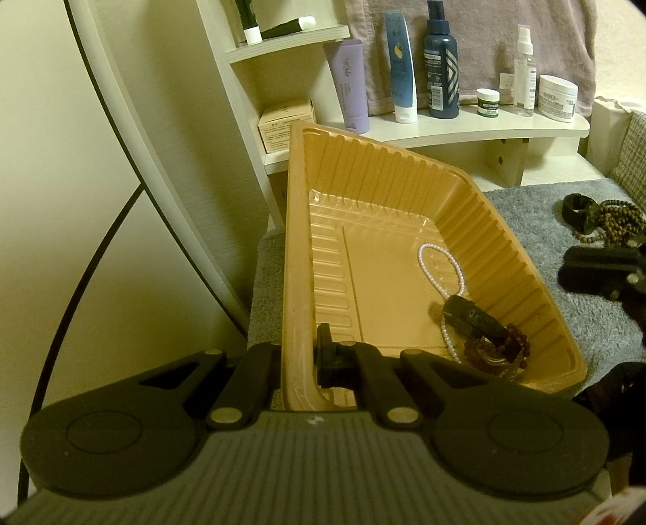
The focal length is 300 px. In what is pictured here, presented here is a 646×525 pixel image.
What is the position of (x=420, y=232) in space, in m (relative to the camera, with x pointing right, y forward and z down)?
(0.110, 0.306, -0.026)

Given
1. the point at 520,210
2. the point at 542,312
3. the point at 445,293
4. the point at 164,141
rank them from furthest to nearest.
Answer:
1. the point at 164,141
2. the point at 520,210
3. the point at 445,293
4. the point at 542,312

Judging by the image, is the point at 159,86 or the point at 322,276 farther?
the point at 159,86

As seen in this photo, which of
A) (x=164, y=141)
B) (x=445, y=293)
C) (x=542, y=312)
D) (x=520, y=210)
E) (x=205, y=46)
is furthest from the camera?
(x=164, y=141)

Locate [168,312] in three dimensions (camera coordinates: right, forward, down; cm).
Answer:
(-20.3, 37.1, 7.6)

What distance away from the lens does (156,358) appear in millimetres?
322

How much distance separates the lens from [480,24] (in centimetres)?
25.2

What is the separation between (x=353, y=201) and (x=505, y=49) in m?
0.315

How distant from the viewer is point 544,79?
0.268 metres

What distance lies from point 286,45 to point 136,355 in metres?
0.361

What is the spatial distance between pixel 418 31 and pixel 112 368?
51.1 centimetres

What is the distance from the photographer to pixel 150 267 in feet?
1.149

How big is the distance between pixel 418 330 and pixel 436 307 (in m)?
0.035

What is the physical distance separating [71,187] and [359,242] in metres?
0.294

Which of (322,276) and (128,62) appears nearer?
(322,276)

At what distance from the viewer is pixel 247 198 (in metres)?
0.444

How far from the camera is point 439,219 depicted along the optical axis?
1.062 ft

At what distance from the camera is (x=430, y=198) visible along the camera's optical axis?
319 mm

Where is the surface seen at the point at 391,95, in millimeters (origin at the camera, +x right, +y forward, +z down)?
(93, 328, -201)

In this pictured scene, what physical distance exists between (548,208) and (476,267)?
0.576 ft

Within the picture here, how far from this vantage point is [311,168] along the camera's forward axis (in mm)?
285

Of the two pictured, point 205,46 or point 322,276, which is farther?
point 205,46

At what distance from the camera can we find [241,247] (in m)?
0.510
